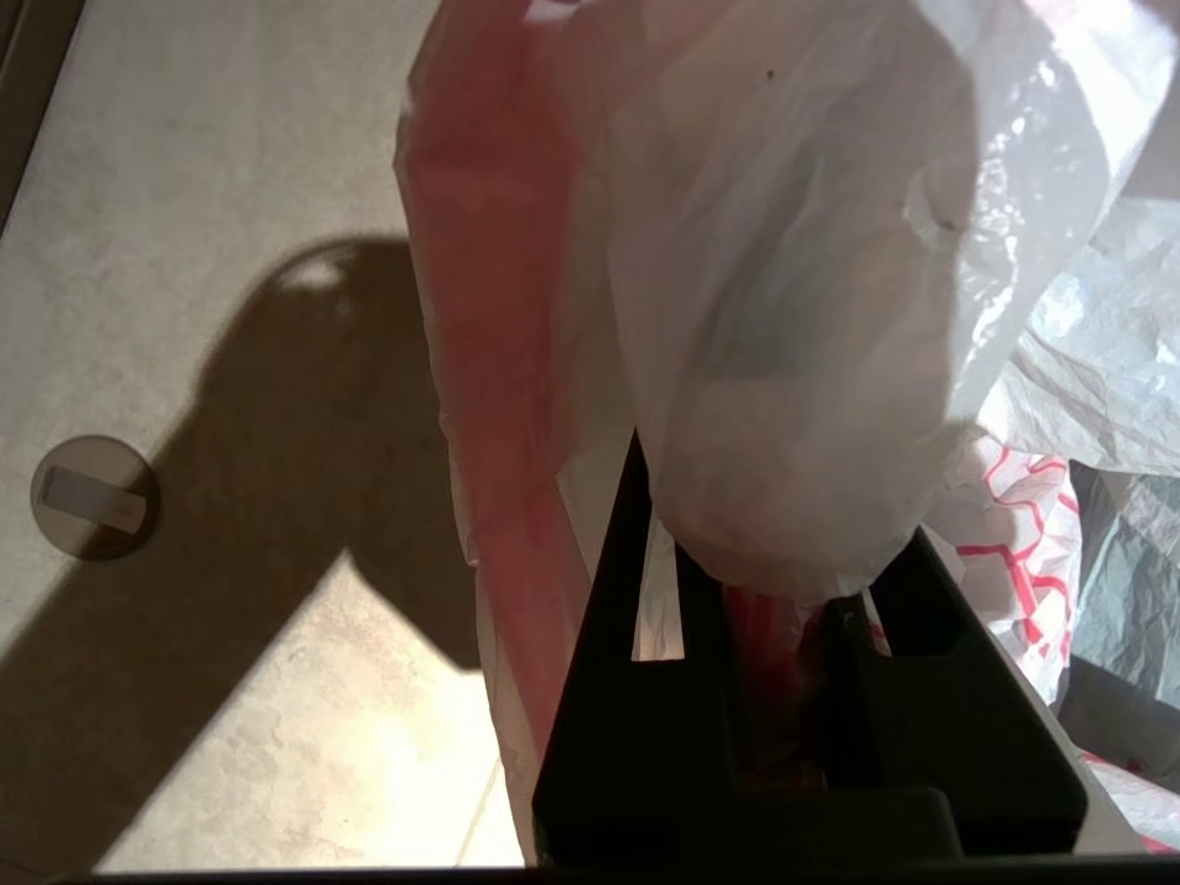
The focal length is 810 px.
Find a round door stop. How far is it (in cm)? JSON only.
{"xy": [95, 483], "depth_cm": 39.2}
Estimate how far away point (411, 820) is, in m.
0.398
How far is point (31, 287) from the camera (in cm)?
38.8
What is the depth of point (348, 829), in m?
0.398
